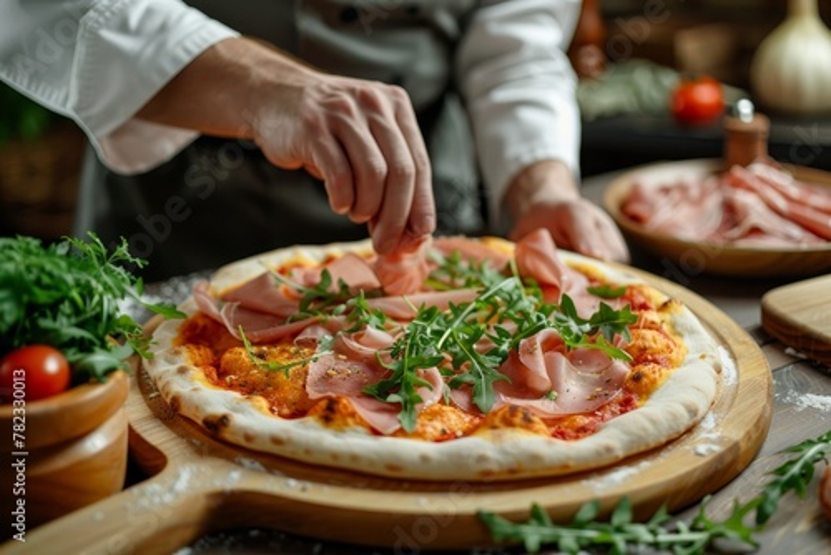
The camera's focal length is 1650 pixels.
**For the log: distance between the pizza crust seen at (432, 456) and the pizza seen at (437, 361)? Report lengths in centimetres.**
8 cm

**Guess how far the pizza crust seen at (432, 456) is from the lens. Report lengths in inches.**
34 in

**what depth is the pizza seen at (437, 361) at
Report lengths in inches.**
36 in

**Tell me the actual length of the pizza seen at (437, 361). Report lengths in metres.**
0.32 m

